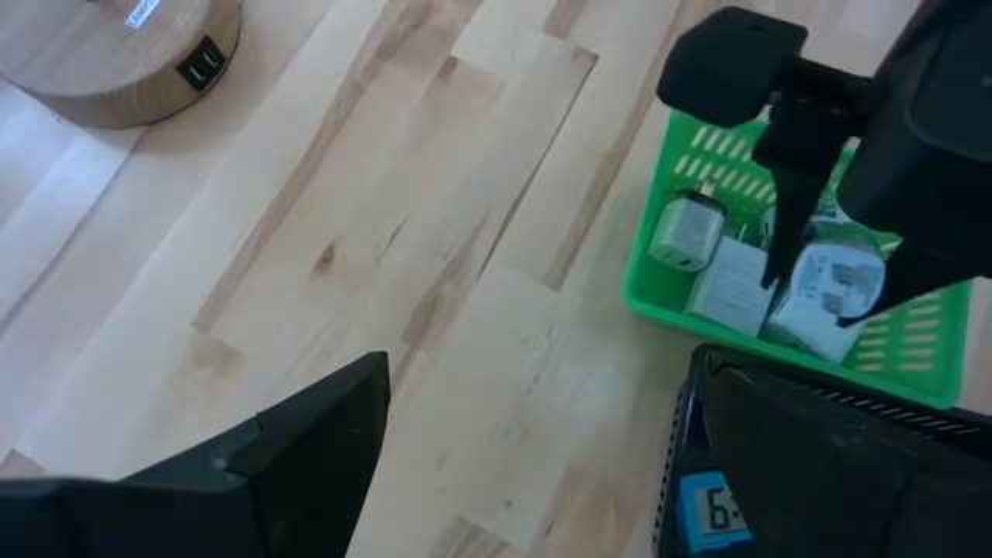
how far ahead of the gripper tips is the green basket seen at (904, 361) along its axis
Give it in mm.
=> 117 millimeters
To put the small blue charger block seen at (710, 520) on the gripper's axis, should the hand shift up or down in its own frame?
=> down
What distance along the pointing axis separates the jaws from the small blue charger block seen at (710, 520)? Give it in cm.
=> 9.2 centimeters
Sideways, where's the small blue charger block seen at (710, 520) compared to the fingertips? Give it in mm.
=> right 91 millimeters
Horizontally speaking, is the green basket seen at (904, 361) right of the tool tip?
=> yes
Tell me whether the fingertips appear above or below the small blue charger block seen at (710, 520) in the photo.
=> above
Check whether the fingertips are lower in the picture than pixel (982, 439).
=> no
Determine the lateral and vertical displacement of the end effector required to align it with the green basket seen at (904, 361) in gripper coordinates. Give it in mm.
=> right 184 millimeters / down 62 millimeters
